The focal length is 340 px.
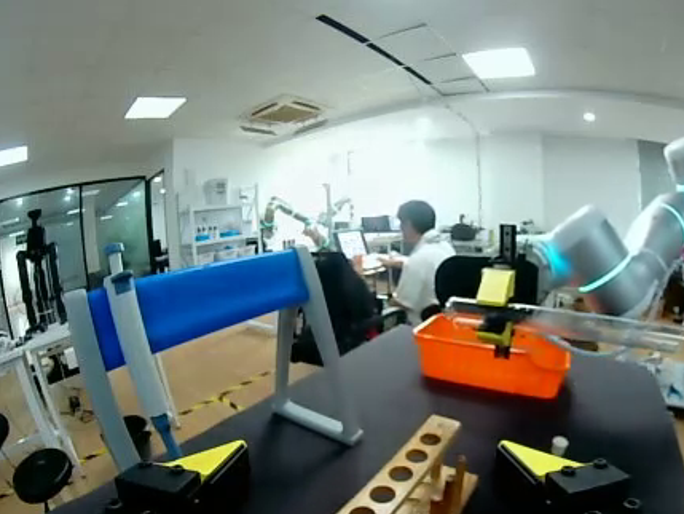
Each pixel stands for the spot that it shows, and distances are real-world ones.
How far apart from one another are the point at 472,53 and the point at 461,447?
3.146m

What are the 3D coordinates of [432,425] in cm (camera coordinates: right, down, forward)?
(9.6, 17.7, 31.8)

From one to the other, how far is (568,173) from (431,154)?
7.497 feet

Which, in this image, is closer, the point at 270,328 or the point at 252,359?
the point at 252,359

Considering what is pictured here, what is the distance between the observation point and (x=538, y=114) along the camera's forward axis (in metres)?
3.614

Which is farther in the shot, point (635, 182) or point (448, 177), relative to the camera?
point (448, 177)

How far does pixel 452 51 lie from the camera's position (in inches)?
100.12

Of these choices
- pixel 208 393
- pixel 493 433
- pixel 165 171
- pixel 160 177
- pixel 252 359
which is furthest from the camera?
pixel 160 177

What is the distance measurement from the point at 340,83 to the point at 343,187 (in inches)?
126.29

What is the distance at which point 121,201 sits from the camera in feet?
15.930

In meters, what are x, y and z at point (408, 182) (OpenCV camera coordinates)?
(1.144, -1.330, 5.804)

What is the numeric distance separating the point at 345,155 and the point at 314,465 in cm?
653.8

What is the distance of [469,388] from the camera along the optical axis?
54.2 cm

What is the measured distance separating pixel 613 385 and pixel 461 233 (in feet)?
8.971

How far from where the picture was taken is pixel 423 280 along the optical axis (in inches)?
71.66

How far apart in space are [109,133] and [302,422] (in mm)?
4595

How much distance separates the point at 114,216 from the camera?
4761mm

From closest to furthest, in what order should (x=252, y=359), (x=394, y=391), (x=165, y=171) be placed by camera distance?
(x=394, y=391) → (x=252, y=359) → (x=165, y=171)

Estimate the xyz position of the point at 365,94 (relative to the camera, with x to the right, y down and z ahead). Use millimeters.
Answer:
(244, -1975, 3762)

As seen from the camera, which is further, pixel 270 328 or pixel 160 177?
pixel 160 177

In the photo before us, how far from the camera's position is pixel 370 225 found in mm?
6314

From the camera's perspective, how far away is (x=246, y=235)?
16.550ft

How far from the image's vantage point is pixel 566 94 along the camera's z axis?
2.795 metres
